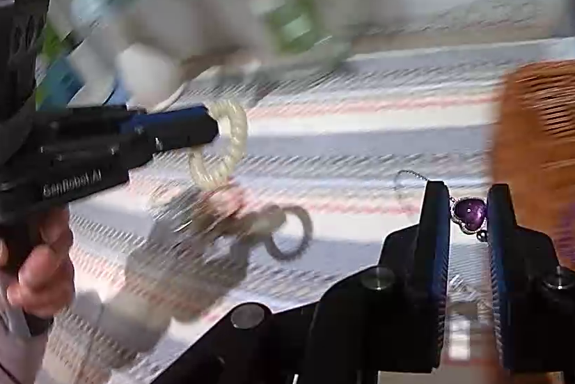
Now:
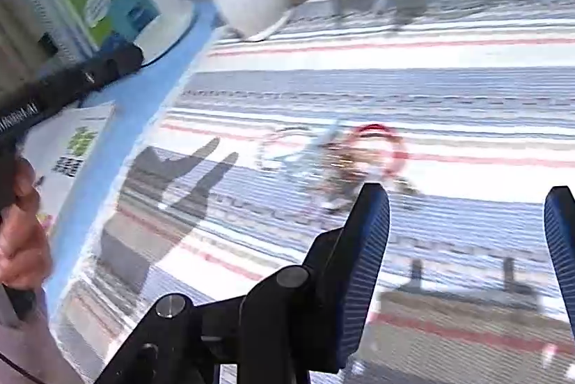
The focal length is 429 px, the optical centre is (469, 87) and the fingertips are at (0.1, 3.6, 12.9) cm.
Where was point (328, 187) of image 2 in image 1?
[192, 228]
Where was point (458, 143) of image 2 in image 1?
[280, 194]
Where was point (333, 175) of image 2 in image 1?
[196, 220]
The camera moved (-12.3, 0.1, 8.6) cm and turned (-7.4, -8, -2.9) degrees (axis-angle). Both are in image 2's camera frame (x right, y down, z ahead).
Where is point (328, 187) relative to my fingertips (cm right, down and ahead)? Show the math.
Same point in image 1: (192, 228)
Lens distortion: too large to triangulate
Depth by eye ≈ 32.0 cm
Right of the camera ≈ -11.2 cm
Down from the camera ≈ 8.0 cm
From the fingertips = (right, down, depth) - fingertips = (-11.2, 8.0, 32.0) - (0.1, 3.6, 12.9) = (-11.3, 4.4, 19.1) cm
Between the fingers? no
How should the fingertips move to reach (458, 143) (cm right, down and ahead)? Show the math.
Same point in image 1: (280, 194)
Lens distortion: too large to triangulate
Depth by eye ≈ 32.1 cm
Right of the camera = (x - centre x) × depth / focal length = (458 - 469) × 32.1 / 429 = -0.8 cm
Down from the camera = (y - centre y) × depth / focal length = (143 - 87) × 32.1 / 429 = 4.2 cm
From the fingertips = (right, down, depth) - fingertips = (-0.8, 4.2, 32.1) - (0.1, 3.6, 12.9) = (-0.9, 0.6, 19.2) cm
Between the fingers? no
